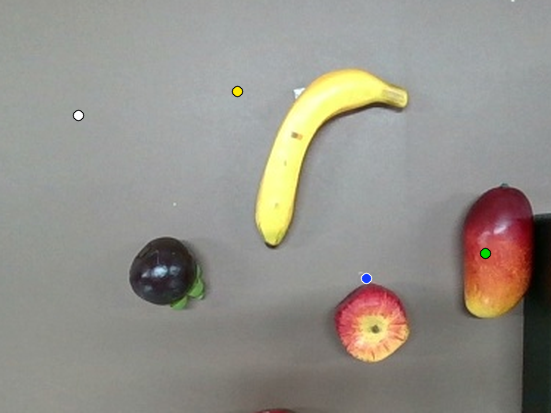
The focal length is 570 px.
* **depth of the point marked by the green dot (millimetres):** 487
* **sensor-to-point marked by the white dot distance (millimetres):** 570
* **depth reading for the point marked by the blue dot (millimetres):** 551
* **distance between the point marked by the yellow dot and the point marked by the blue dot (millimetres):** 219
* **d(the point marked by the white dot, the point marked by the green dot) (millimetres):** 405
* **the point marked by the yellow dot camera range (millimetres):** 555
